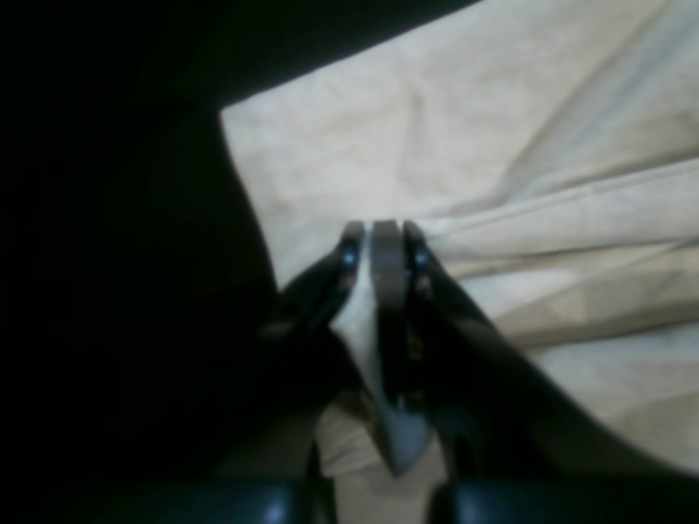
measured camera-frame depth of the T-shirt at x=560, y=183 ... 125 millimetres.
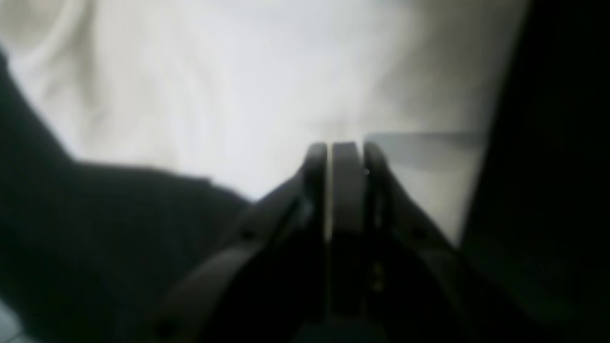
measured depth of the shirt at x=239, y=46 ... 181 millimetres.
